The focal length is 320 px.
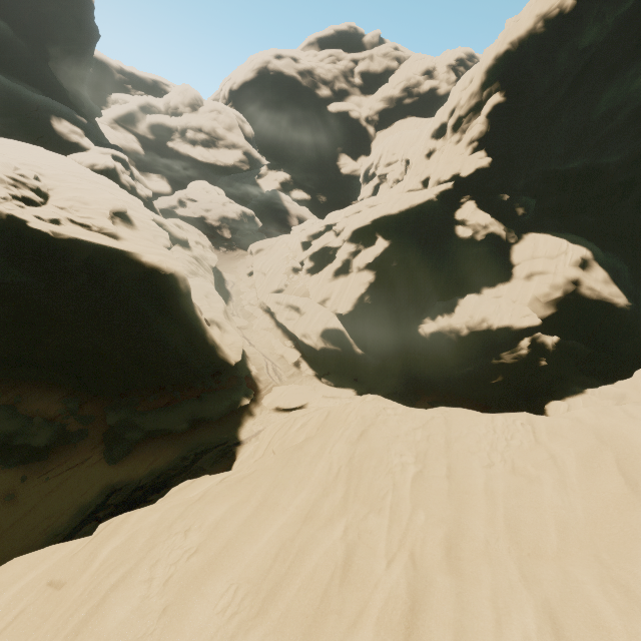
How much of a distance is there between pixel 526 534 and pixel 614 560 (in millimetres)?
1544

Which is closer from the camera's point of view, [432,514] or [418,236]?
[432,514]

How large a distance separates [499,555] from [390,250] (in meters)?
27.6

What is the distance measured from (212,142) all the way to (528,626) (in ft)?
291

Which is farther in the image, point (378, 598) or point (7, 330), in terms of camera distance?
point (7, 330)

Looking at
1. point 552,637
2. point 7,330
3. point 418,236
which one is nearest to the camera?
point 552,637

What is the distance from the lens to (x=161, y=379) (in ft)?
68.8

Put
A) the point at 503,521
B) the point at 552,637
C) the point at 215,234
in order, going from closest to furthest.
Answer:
the point at 552,637 → the point at 503,521 → the point at 215,234

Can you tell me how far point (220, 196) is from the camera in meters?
61.3

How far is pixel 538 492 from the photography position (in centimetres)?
847

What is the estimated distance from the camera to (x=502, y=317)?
2708cm

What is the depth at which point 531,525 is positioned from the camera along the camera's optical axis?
7.72 meters

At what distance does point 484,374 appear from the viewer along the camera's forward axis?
1099 inches

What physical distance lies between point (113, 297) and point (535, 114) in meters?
41.2

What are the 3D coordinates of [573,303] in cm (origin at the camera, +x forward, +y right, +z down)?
(2734, 2158, -141)

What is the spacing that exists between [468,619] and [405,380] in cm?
2750

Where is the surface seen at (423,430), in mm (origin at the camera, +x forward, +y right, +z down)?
(11773, 3771, 4029)

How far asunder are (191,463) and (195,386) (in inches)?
222

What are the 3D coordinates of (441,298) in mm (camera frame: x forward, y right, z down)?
(32531, 12250, -2186)

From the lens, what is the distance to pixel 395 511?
858 cm

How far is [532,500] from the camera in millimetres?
8305

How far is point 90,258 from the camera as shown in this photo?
18.7 metres

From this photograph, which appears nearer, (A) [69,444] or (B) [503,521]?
(B) [503,521]
